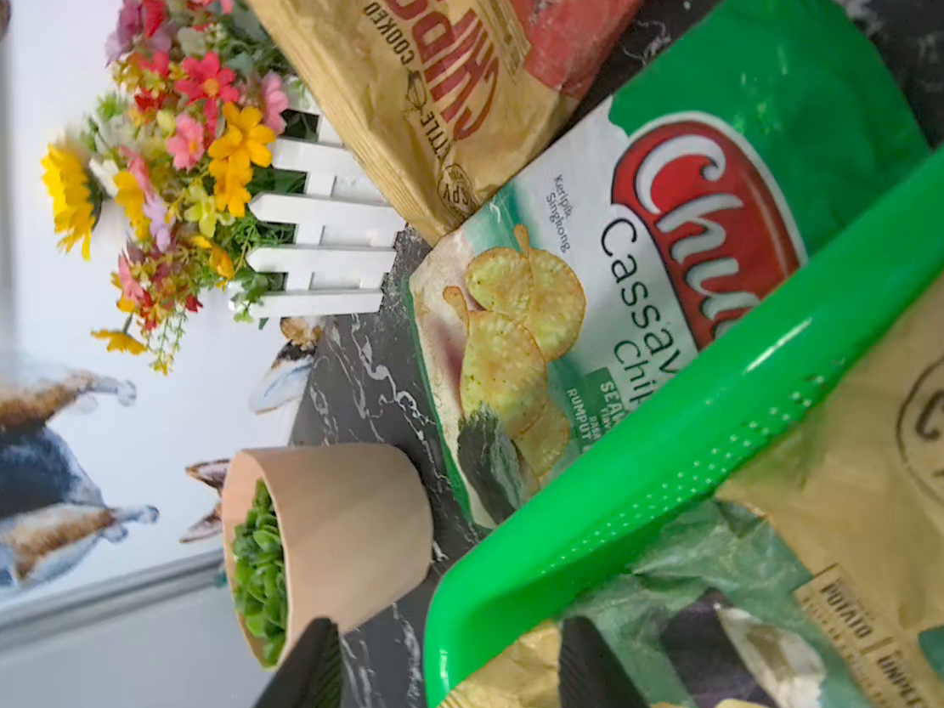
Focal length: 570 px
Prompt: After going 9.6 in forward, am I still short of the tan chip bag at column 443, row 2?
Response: yes

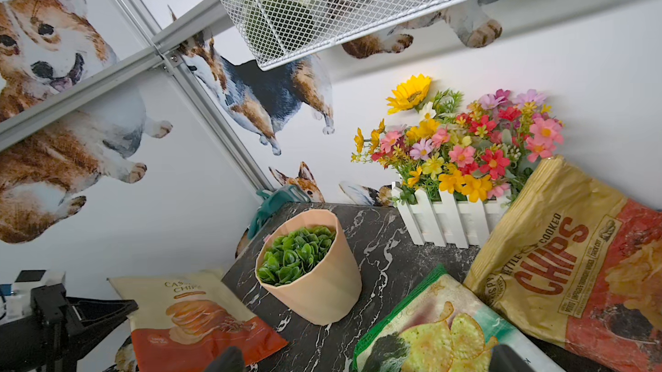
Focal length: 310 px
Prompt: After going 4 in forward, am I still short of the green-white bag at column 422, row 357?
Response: yes

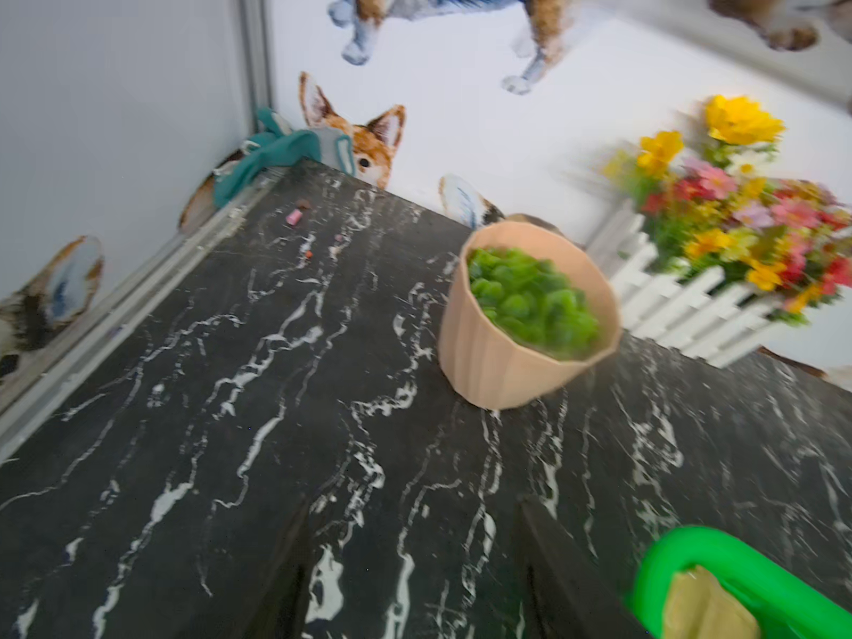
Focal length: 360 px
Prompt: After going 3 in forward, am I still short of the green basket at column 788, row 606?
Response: no

